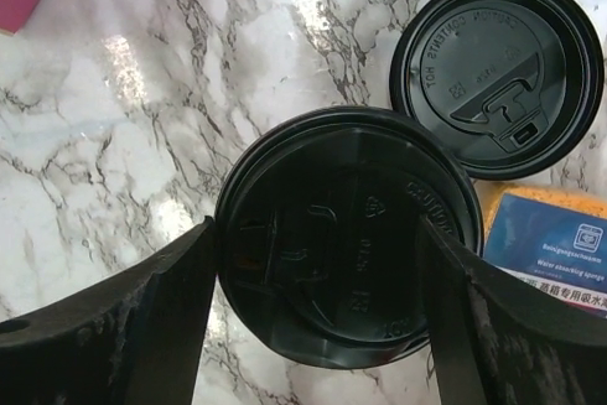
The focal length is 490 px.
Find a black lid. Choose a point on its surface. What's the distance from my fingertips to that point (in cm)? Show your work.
Where the fingertips would meet: at (315, 235), depth ~ 14.9 cm
Black lid: at (498, 68), depth ~ 23.0 cm
Ahead = object depth - fingertip depth = 23.0 - 14.9 = 8.1 cm
Right of the fingertips ~ 8.3 cm
Down from the fingertips ~ -6.8 cm
Straight-line distance = sqrt(ahead**2 + right**2 + down**2) = sqrt(8.1**2 + 8.3**2 + (-6.8)**2) = 13.4 cm
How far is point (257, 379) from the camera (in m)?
0.288
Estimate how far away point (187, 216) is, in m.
0.270
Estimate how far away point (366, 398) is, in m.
0.293
